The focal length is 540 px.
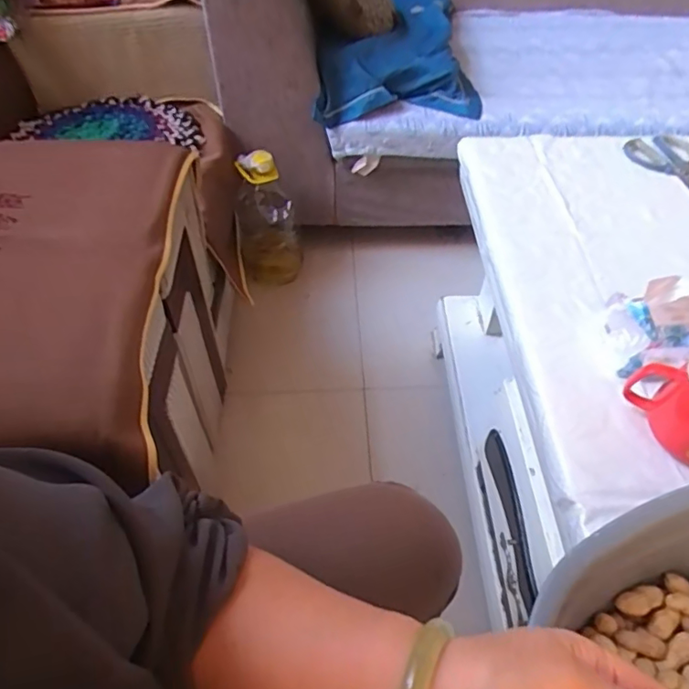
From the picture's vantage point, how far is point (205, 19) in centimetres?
111.7

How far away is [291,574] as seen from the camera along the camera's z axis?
322mm

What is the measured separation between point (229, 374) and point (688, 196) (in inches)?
38.21

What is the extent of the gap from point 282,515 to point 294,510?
1.2 centimetres

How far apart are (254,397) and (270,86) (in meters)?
0.66

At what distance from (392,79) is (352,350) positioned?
622 mm

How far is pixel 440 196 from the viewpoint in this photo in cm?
137.3

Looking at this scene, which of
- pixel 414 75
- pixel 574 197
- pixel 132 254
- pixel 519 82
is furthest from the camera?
pixel 519 82

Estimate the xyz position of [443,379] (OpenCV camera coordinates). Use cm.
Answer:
(22.9, 8.1, 124.8)

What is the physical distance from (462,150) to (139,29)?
0.74 m

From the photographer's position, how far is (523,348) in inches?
25.57

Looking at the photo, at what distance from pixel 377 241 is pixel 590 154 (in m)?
0.65

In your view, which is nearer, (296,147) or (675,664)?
(675,664)

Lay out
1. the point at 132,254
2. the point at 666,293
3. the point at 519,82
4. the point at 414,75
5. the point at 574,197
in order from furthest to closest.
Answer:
1. the point at 519,82
2. the point at 414,75
3. the point at 574,197
4. the point at 132,254
5. the point at 666,293

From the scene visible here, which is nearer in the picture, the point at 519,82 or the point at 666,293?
the point at 666,293

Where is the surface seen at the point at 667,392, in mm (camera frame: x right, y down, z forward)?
(320, 47, 535)

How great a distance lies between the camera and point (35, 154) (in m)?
0.77

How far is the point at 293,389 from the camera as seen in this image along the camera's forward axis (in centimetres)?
121.9

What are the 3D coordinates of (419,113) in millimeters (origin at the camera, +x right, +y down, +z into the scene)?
(175, -537, 1259)

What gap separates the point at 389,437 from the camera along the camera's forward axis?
4.011 ft

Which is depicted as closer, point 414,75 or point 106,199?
point 106,199

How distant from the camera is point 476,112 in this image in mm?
1243

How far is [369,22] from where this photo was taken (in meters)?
1.25
